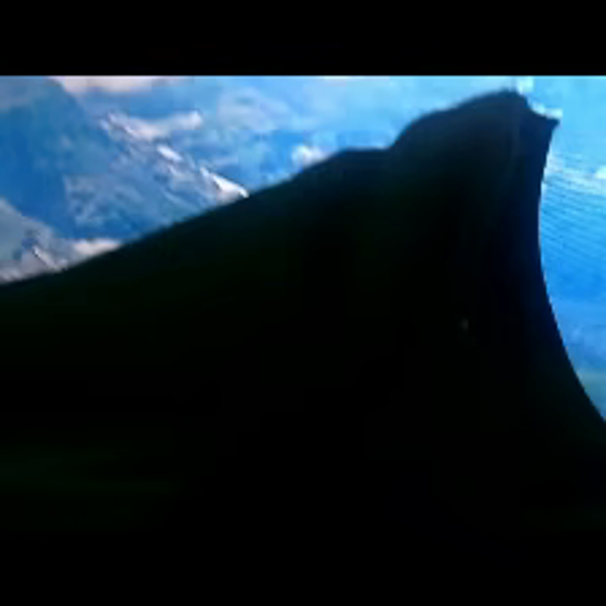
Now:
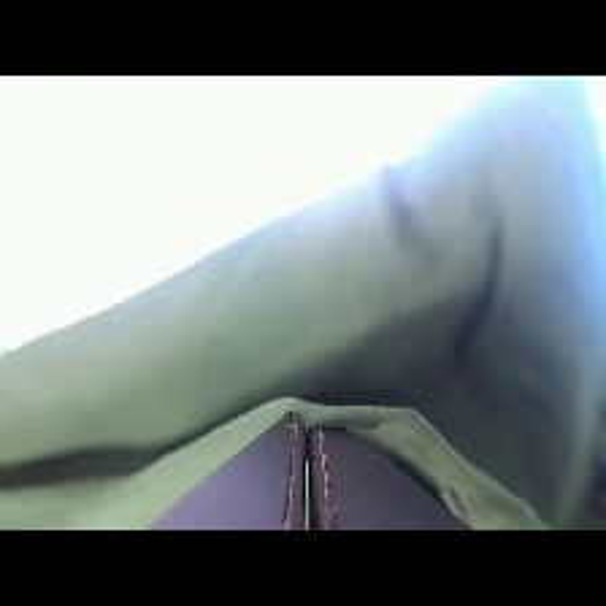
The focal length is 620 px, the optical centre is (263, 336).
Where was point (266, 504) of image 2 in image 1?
moved
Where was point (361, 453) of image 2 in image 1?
on the gripper
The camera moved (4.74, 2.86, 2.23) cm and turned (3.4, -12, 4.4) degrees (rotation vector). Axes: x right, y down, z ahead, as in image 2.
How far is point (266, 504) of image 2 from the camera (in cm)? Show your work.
Same point in image 1: it moved, so can't triangulate
Depth ≈ 11.3 cm
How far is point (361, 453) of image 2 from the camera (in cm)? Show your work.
Same point in image 1: it moves with the camera, so can't triangulate
Depth ≈ 13.6 cm
